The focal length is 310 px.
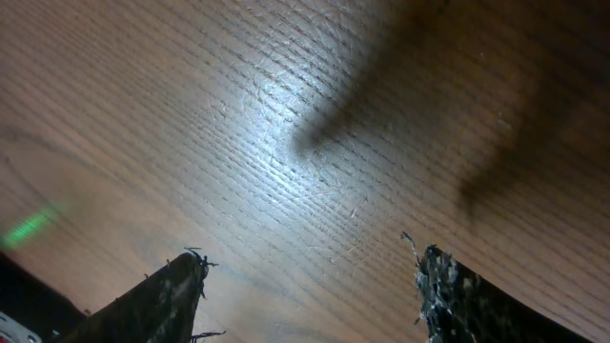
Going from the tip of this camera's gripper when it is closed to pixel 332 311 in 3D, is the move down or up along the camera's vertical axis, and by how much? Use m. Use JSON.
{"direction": "down", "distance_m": 0.037}

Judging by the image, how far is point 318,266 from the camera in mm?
145

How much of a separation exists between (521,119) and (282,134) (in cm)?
7.6

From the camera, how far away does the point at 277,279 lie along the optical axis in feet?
0.527

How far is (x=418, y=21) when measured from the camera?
8.5 cm

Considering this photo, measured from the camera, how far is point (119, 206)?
0.574ft

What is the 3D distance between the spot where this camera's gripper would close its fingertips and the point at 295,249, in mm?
50

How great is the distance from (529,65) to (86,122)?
17.9cm

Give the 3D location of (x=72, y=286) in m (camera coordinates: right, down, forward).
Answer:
(-0.191, 0.097, 0.255)

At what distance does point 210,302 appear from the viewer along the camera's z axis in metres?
0.194

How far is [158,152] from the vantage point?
0.471 feet

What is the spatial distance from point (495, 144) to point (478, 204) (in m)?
0.023

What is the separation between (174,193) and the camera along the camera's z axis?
154mm

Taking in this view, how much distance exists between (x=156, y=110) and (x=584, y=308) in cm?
18.1

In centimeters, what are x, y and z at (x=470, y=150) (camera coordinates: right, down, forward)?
(5.3, -0.6, 9.7)

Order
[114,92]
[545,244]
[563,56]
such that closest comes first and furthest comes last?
[563,56], [545,244], [114,92]

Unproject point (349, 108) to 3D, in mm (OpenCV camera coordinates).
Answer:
(16, -21, 103)

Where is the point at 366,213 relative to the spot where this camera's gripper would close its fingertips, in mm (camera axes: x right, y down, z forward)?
(25, -18, 27)

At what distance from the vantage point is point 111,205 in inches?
6.98

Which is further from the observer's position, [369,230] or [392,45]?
[369,230]

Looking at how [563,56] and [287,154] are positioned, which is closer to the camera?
[563,56]

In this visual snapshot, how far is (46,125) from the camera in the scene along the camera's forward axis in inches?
6.33

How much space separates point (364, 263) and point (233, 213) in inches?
2.54

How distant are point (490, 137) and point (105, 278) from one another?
26.0 cm

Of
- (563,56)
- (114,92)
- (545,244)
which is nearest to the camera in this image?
(563,56)

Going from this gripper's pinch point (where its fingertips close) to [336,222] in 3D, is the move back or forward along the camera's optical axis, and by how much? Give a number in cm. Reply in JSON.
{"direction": "forward", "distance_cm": 3.4}

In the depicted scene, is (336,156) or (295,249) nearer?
(336,156)
